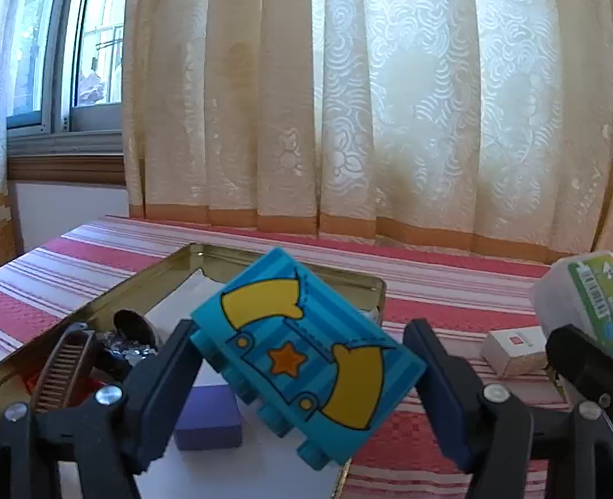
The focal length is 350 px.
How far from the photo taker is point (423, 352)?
0.096 metres

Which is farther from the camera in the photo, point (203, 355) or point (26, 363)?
point (26, 363)

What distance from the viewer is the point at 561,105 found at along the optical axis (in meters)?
0.389

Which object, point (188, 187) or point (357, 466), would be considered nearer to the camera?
point (357, 466)

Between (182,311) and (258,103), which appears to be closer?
(182,311)

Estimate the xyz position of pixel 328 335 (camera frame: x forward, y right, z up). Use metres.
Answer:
(0.097, 0.006, -0.025)

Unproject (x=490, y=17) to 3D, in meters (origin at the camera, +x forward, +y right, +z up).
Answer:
(0.385, 0.281, 0.345)

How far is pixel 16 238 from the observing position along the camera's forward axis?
2.211 feet

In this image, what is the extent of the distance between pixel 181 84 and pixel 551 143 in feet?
1.874

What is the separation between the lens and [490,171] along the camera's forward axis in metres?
0.475

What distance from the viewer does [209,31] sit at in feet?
1.378

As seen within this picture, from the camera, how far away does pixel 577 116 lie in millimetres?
406

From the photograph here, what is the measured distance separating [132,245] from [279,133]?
0.267m

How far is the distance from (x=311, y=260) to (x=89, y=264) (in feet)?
0.952

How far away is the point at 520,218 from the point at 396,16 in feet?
1.210

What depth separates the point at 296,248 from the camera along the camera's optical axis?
1.611 feet

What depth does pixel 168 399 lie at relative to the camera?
82mm

